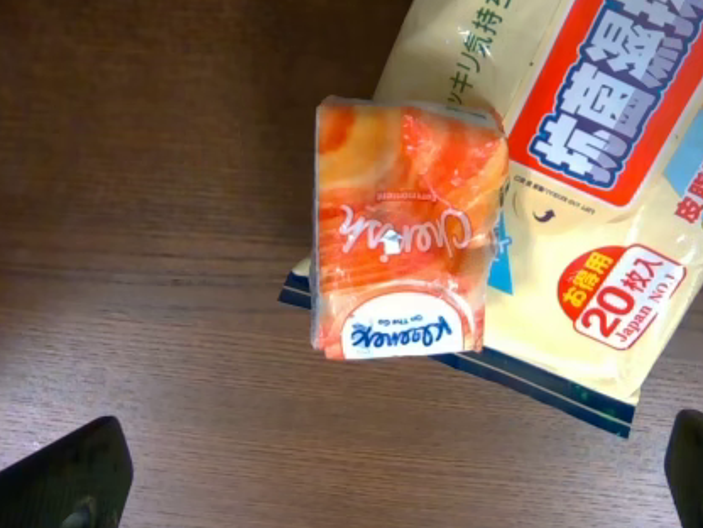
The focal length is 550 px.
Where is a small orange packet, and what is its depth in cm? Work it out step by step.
Pixel: (413, 158)
Endpoints: (404, 354), (414, 103)
Apparent size = sqrt((414 - 404)**2 + (354 - 103)**2) = 251 px
Physical size ~ 7.2 cm
Depth = focal length * physical size / apparent size = 550 * 7.2 / 251 = 15.8 cm
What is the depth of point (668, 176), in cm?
16.5
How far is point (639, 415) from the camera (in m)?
0.218
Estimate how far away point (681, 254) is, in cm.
17.3
